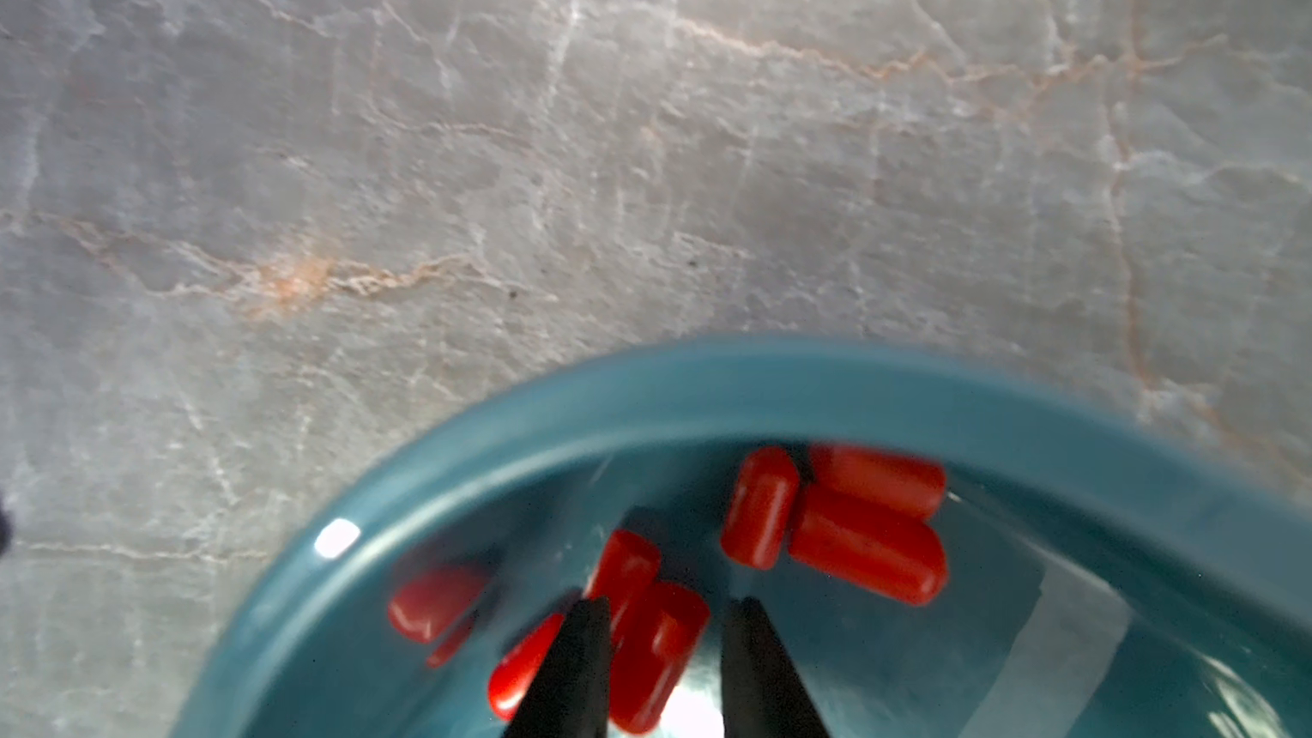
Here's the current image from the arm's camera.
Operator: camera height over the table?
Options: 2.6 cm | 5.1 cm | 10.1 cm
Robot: 10.1 cm
